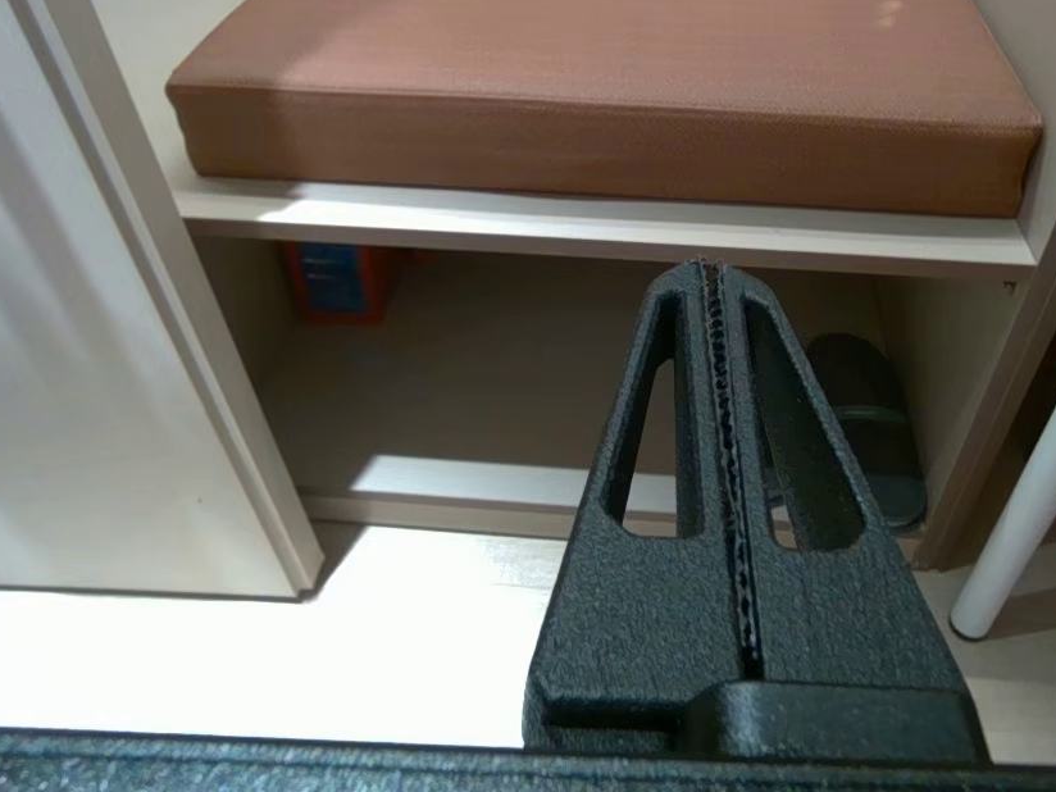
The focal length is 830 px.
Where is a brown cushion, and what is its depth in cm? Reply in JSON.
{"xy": [623, 50], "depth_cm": 67.4}
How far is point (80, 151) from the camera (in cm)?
51.6
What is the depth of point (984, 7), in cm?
75.2
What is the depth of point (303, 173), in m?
0.681
